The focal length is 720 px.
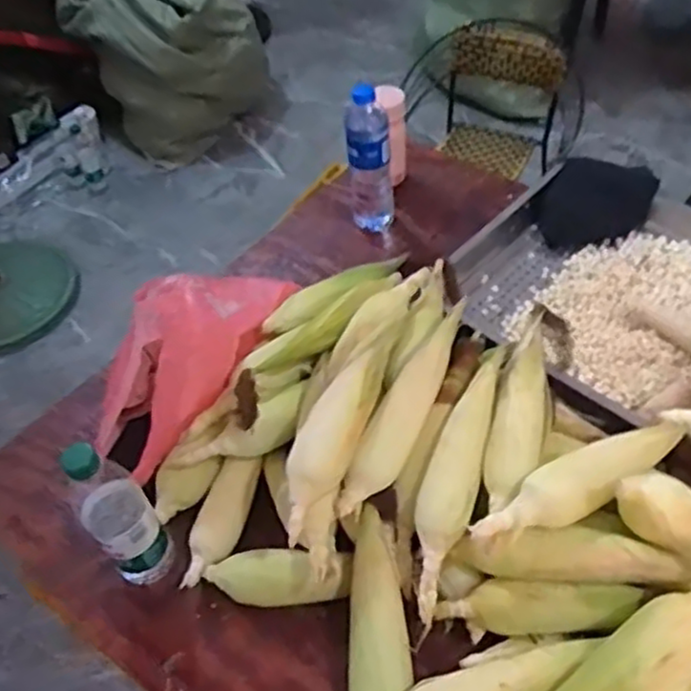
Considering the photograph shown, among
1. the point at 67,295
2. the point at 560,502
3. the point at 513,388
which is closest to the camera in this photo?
the point at 560,502

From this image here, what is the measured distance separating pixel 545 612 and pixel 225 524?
34.9 centimetres

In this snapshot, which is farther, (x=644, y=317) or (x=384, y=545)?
(x=644, y=317)

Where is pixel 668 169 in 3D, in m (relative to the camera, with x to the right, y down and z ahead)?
(1.037, -0.565, 2.303)

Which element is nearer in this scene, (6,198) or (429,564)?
(429,564)

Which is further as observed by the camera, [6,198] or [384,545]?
[6,198]

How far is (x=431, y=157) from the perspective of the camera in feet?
4.147

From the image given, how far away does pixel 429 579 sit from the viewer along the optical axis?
2.285 feet

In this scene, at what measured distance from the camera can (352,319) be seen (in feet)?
2.711

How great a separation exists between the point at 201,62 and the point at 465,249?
1.716m

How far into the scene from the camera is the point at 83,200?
259.4 cm

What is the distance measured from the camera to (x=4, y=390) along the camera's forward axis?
2031 millimetres

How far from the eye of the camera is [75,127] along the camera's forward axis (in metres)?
2.500

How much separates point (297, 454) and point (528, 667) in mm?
280

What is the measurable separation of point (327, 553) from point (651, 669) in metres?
0.303

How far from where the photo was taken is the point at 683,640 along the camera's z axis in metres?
0.577

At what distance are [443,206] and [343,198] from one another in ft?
0.557

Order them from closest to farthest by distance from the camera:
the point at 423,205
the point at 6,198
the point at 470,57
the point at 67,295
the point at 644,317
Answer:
the point at 644,317 → the point at 423,205 → the point at 470,57 → the point at 67,295 → the point at 6,198

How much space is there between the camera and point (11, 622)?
1532mm

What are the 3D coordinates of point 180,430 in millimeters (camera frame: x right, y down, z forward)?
(-189, 98, 825)

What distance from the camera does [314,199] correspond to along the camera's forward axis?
4.039ft

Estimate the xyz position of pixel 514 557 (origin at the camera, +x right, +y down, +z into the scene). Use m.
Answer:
(0.159, 0.199, 0.672)

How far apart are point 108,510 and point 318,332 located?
0.974ft
